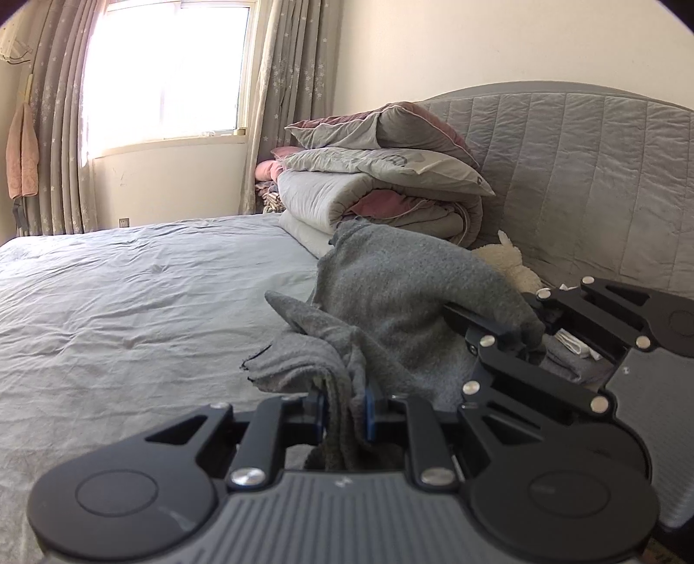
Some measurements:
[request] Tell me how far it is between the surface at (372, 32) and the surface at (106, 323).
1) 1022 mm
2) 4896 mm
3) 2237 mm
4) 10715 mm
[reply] 3
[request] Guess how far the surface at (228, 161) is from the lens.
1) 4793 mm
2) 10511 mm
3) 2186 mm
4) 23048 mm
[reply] 3
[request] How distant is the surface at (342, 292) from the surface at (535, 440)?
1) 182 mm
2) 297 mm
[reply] 1
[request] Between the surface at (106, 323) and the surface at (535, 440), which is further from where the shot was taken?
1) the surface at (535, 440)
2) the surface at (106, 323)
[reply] 2
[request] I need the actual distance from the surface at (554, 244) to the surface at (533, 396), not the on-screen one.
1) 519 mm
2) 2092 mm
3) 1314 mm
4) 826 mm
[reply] 4
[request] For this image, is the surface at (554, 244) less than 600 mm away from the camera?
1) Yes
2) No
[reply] 2
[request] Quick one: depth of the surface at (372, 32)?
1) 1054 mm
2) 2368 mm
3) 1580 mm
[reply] 3
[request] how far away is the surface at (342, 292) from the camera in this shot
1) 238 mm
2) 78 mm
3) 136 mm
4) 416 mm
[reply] 1
